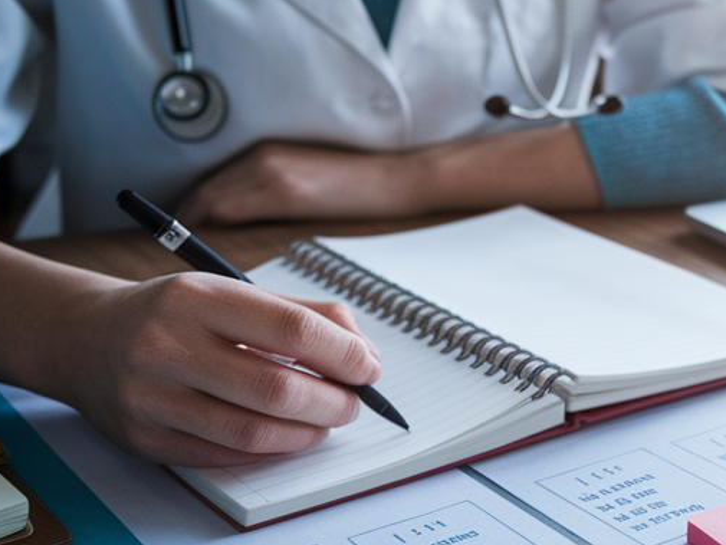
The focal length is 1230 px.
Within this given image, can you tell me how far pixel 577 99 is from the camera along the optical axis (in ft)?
4.23

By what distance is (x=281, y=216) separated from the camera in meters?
1.05

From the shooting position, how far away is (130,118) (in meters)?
1.12

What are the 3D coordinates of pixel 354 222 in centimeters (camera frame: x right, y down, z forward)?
(-1, -4, 107)

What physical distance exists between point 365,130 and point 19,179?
0.41 m

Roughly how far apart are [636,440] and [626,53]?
662mm

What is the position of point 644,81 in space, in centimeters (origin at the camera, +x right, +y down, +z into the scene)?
(28, -19, 122)

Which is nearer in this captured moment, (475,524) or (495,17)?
(475,524)

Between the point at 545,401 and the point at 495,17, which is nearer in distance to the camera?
the point at 545,401

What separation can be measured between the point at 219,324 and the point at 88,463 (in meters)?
0.12

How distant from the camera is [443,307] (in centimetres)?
78

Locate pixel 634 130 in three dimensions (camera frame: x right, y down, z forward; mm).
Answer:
(233, -123, 1052)

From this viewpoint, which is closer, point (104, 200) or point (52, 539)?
point (52, 539)

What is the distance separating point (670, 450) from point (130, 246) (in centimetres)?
52

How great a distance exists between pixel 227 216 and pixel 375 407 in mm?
425

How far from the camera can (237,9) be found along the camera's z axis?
1094 mm

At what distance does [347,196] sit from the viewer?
1.06 metres

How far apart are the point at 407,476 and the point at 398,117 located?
1.80 feet

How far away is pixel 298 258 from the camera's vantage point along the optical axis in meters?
0.91

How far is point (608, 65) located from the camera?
1307mm

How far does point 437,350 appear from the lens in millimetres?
747
